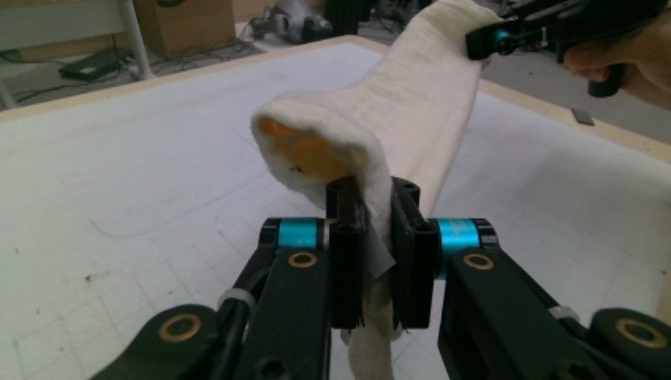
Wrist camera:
1. Let me know the depth of the white mat located at column 143, row 173. In cm, please. Return JSON.
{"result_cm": 29.0}
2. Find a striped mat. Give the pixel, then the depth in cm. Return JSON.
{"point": null, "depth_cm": null}
3. Which is closer to where the photo was taken from, pixel column 21, row 338 or pixel column 22, row 274? Return JSON.
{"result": "pixel column 21, row 338"}
4. Camera-to-pixel column 320, row 266 range? In cm, please. Return JSON.
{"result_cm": 6.8}
